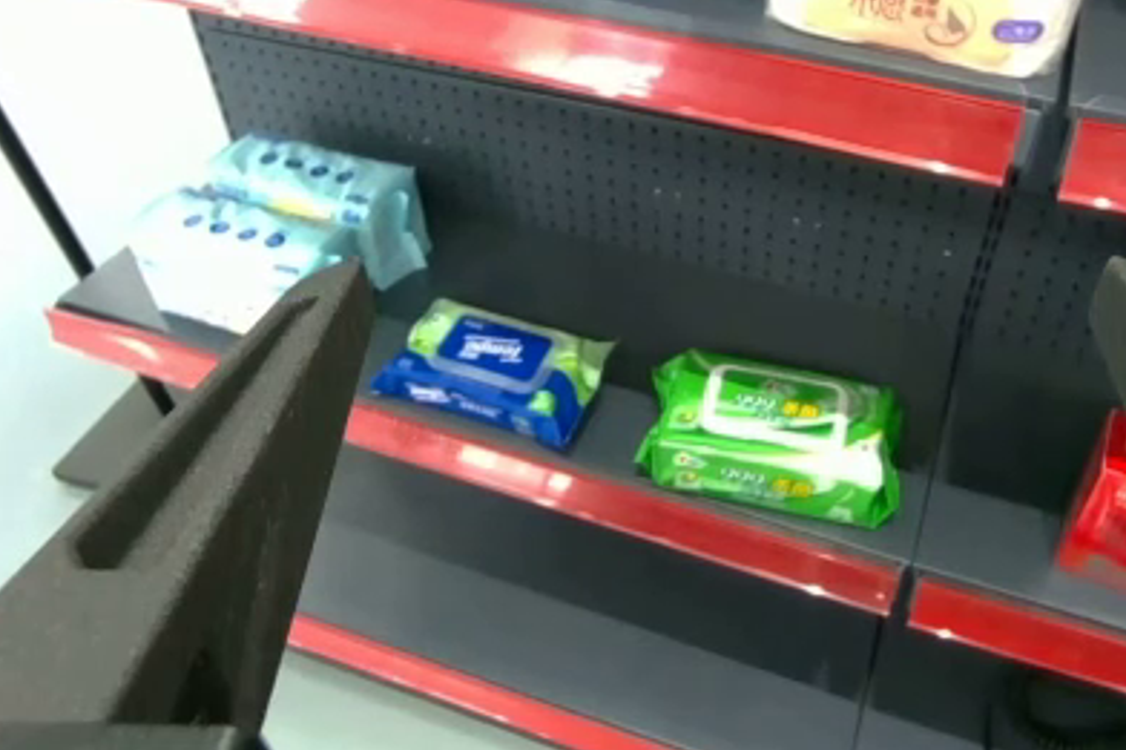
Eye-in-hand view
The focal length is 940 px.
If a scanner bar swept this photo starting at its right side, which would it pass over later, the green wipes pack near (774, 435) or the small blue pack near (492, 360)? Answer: The small blue pack
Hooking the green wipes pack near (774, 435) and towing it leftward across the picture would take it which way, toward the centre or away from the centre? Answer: Toward the centre
